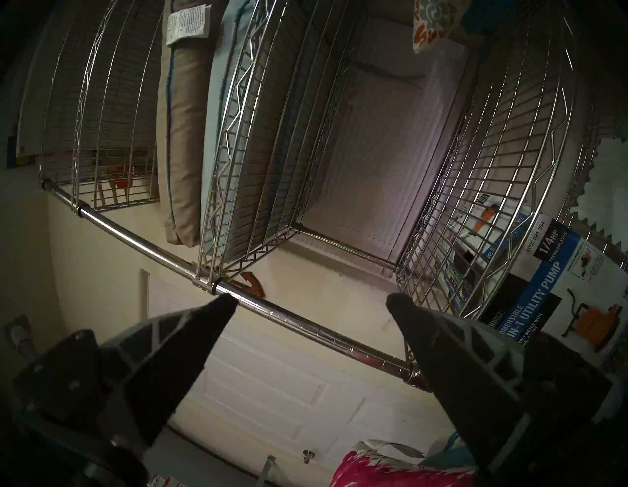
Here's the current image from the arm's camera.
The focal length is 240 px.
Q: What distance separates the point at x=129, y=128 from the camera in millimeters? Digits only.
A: 699
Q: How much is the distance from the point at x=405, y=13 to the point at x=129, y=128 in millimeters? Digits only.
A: 966
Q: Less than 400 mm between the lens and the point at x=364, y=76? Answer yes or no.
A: No.
